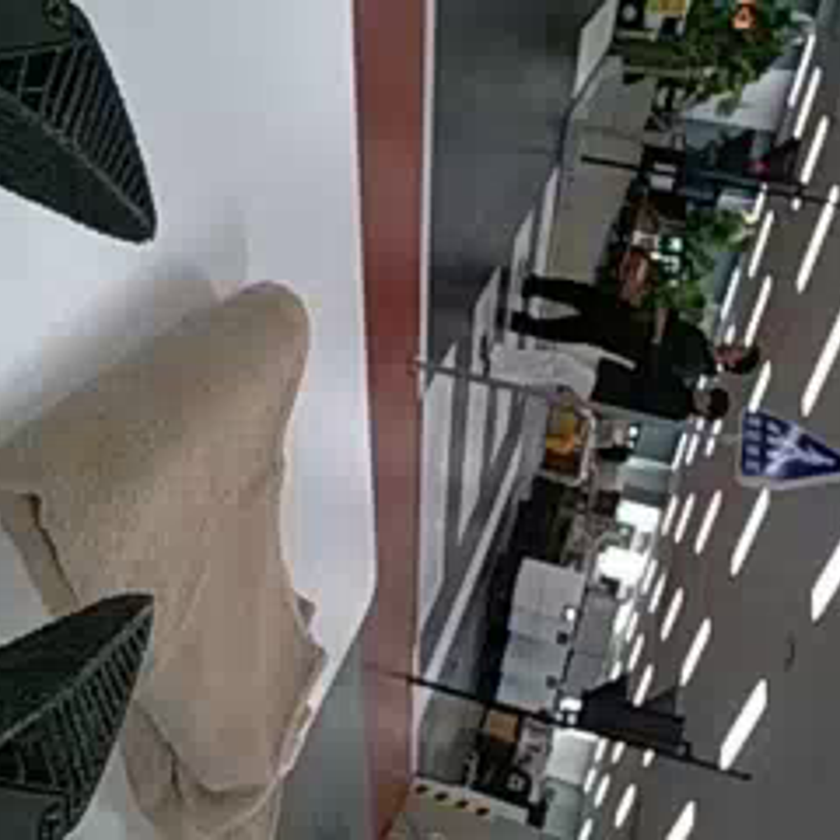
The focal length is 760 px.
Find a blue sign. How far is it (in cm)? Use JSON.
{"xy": [785, 460], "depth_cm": 320.4}
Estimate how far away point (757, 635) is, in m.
6.95
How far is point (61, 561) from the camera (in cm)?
28.3
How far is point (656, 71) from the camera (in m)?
8.03
